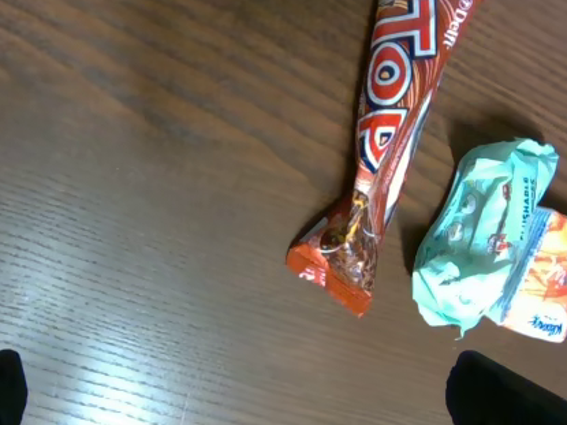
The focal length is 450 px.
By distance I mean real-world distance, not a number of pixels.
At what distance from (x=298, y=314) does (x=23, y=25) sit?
0.699ft

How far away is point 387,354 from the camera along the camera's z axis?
293 millimetres

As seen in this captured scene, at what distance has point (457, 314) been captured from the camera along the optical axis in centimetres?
25.9

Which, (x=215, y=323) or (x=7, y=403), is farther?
(x=215, y=323)

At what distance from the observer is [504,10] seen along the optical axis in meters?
0.269

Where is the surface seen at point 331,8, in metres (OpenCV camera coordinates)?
(0.025, -0.108, 0.240)

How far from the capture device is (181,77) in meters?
0.225

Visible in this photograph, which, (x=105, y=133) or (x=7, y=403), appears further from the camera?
(x=105, y=133)

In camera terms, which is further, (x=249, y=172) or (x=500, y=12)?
(x=500, y=12)

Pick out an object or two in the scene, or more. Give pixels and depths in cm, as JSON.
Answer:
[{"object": "bar", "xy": [390, 122], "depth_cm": 22.5}]

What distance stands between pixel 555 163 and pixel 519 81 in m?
0.053

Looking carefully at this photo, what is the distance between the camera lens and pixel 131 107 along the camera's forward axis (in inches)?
8.69

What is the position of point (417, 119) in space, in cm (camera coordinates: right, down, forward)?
(6.9, -4.8, 24.0)

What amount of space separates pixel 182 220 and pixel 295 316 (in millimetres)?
91

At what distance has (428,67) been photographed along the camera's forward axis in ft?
0.740

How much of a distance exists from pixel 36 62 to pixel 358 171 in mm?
167

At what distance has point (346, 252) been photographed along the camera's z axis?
0.767ft

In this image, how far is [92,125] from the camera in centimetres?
21.7
